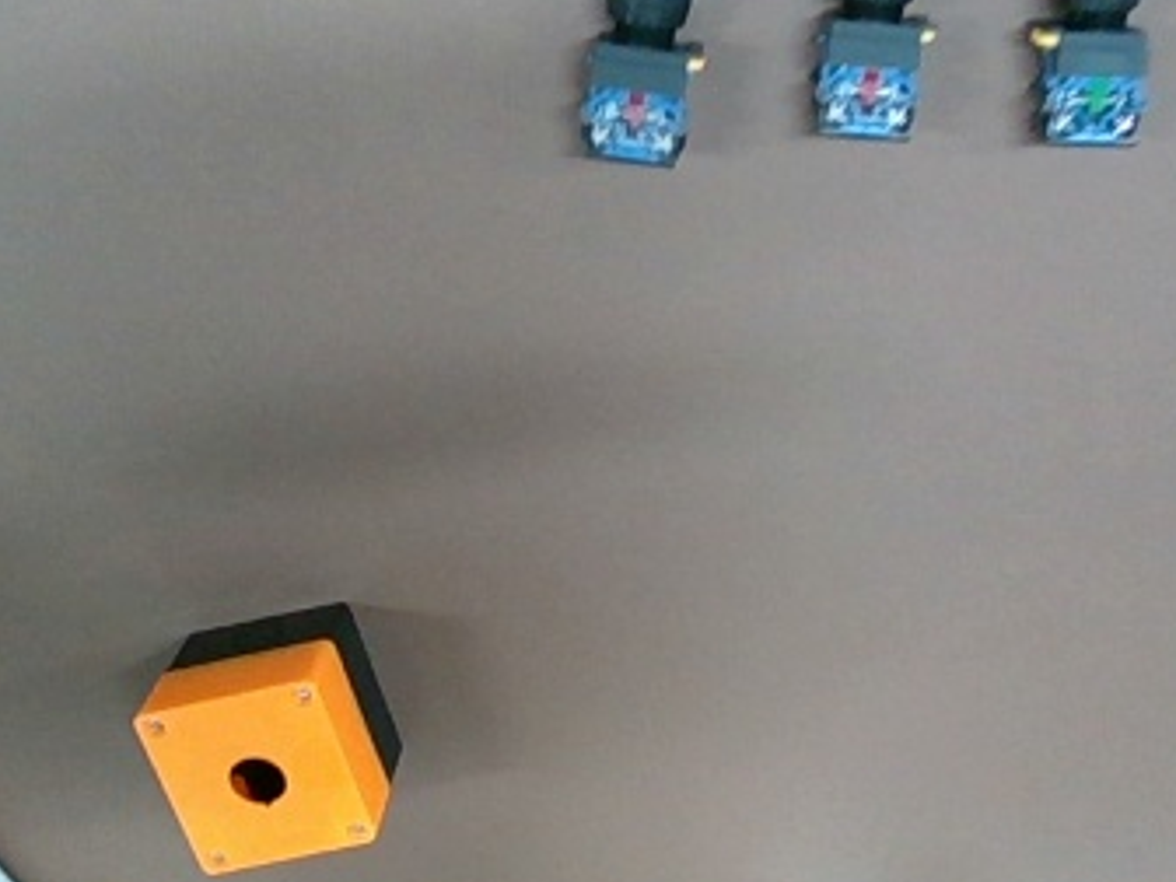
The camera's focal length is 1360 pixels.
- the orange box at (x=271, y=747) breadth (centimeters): 9.2
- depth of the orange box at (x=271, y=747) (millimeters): 516
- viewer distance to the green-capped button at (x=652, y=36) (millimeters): 463
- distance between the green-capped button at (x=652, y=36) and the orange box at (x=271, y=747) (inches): 11.8
